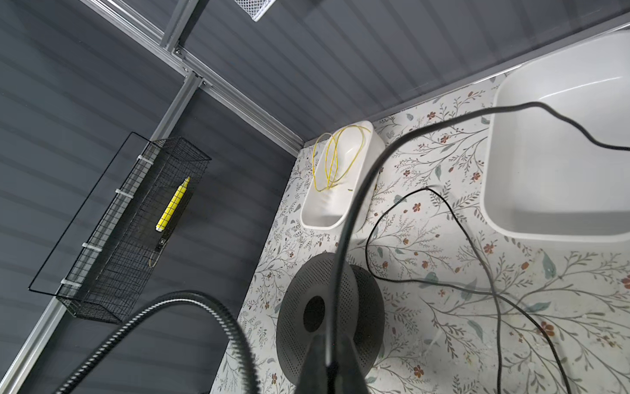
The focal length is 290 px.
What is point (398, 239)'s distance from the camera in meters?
0.508

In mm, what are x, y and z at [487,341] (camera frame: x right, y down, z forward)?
(208, 162, 341)

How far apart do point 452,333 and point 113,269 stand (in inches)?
28.21

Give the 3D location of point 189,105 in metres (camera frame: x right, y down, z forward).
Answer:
(-0.350, -0.243, 0.836)

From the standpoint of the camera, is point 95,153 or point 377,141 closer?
point 377,141

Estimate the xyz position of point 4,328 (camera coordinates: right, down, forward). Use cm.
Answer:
(-59.4, 23.5, 60.6)

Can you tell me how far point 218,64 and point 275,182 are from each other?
371 millimetres

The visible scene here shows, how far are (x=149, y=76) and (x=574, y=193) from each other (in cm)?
92.0

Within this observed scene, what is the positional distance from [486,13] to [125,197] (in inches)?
32.45

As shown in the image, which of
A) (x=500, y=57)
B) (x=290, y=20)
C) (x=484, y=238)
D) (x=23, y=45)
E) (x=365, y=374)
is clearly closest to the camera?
(x=484, y=238)

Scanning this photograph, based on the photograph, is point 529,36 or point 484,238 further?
point 529,36

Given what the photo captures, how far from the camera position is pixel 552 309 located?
1.001 feet

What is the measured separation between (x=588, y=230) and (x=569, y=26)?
0.331 m

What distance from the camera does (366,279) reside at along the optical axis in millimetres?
521

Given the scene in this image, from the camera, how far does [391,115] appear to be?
704 millimetres

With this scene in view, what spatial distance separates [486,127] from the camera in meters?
0.462

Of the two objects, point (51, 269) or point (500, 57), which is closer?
point (500, 57)

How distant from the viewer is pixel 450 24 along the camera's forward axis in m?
0.490

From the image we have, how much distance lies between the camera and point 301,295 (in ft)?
1.769

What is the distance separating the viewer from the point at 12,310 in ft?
2.012

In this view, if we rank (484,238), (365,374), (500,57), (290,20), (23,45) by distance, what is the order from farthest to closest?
(23,45)
(290,20)
(500,57)
(365,374)
(484,238)

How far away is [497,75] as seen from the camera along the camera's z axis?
1.615 feet

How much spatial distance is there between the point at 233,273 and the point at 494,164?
2.427ft
